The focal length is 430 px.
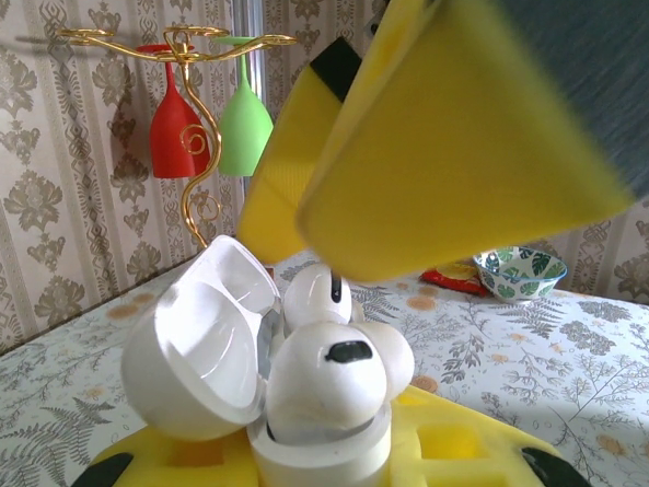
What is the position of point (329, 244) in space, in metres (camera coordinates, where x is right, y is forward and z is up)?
(0.001, 0.065, 0.000)

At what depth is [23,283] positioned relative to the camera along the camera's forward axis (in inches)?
19.91

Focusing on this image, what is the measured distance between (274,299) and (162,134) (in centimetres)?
52.9

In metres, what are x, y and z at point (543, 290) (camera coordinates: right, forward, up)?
(0.291, 0.567, -0.063)

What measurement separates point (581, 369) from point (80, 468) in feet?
1.630

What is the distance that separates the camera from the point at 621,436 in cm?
37.6

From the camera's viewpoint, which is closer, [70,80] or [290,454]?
[290,454]

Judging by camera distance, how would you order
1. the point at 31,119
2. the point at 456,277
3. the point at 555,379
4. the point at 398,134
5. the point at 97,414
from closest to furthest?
1. the point at 398,134
2. the point at 97,414
3. the point at 555,379
4. the point at 31,119
5. the point at 456,277

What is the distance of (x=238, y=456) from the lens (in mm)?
59

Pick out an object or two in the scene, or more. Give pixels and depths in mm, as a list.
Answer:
- lid (197,346): 59 mm
- open white charging case (317,449): 54 mm

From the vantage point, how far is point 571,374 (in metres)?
0.453

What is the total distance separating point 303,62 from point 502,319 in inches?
21.45

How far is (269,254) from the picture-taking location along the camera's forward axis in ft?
0.425

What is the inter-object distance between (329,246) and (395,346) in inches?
0.70

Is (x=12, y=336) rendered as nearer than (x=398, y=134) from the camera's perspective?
No

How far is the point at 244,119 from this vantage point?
1.790 feet

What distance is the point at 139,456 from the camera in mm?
60

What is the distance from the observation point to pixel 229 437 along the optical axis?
0.207 ft
